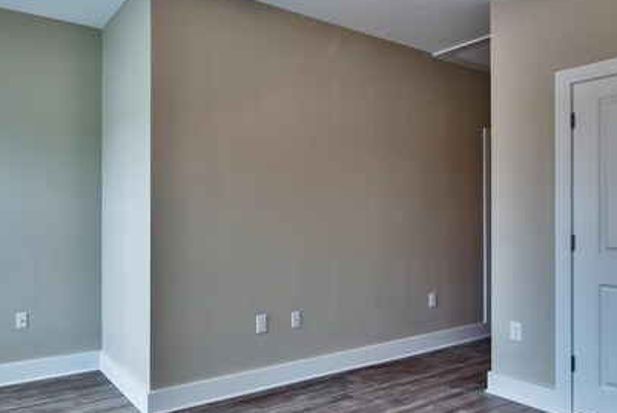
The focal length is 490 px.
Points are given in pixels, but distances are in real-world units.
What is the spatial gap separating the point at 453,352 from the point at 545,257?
5.37 ft

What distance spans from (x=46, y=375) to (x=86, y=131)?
195 centimetres

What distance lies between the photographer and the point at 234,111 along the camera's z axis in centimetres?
345

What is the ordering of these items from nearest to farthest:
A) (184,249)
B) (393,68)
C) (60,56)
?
1. (184,249)
2. (60,56)
3. (393,68)

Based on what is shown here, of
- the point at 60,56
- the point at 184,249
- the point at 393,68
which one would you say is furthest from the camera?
the point at 393,68

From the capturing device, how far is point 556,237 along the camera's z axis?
331 centimetres

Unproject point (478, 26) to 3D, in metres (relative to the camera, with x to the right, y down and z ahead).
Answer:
(1.37, -1.47, 4.20)

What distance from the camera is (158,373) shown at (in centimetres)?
306

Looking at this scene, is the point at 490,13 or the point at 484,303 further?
the point at 484,303

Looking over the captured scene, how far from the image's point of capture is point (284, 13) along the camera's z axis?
12.3 feet

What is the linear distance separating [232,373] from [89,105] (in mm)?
2414

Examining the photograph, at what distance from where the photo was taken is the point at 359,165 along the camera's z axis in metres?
4.21

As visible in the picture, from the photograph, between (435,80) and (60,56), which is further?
(435,80)

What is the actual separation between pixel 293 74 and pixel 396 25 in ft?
3.30

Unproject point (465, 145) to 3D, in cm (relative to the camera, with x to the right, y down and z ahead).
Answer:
(156, -61, 512)

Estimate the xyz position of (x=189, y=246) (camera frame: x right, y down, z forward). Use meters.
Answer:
(-0.80, 0.27, 3.22)

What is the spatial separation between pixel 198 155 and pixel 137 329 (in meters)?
1.24

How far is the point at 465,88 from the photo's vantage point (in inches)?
202

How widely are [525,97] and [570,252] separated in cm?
107

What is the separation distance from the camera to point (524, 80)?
350 centimetres

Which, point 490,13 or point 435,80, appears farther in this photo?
point 435,80

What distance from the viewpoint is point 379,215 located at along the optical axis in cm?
435

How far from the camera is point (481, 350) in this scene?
4708mm
